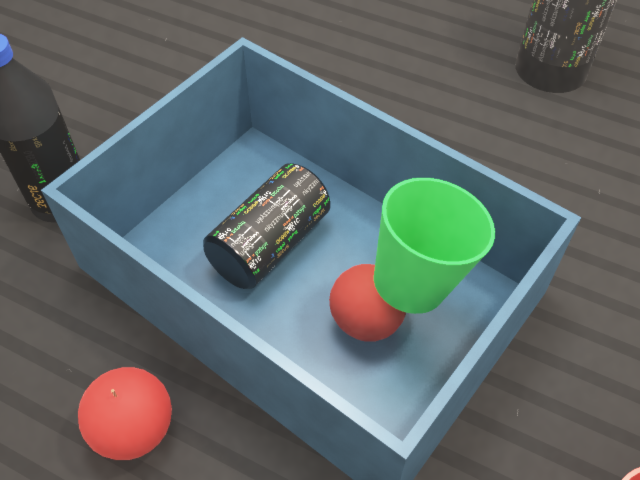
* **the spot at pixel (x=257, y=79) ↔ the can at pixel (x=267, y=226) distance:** 182 mm.
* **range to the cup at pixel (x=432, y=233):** 621 mm.
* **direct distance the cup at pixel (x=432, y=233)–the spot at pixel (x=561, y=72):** 341 mm.
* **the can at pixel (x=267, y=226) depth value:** 664 mm.
